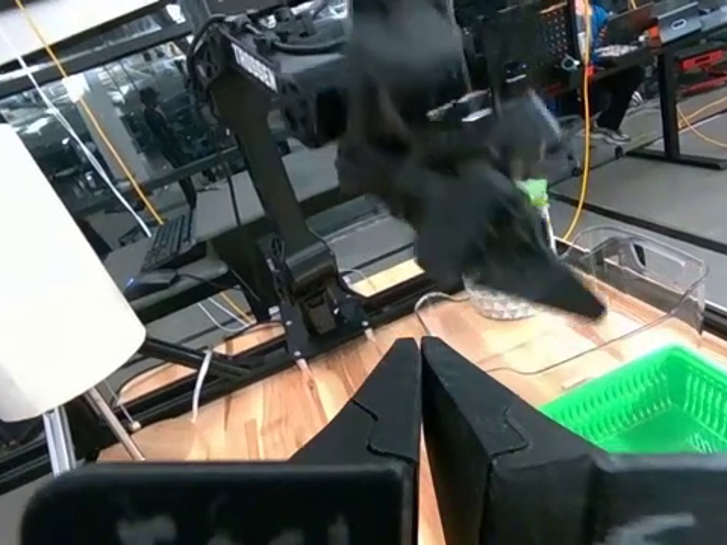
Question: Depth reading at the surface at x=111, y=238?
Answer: 363 cm

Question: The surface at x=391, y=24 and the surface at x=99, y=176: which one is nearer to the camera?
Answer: the surface at x=391, y=24

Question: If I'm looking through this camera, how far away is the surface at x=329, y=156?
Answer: 139 cm

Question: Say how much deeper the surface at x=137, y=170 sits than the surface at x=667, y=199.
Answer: 71 cm

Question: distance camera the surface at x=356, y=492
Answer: 3 cm

